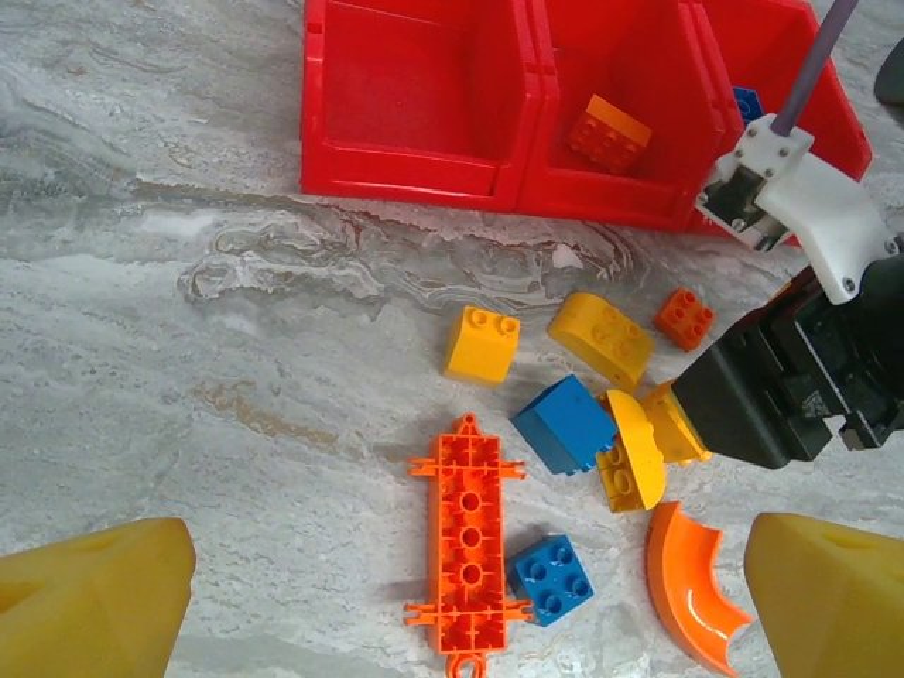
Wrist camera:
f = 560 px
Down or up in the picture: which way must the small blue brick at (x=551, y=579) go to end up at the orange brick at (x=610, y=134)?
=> Up.
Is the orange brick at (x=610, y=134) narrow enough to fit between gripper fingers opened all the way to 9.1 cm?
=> Yes.
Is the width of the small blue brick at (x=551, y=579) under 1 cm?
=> No.
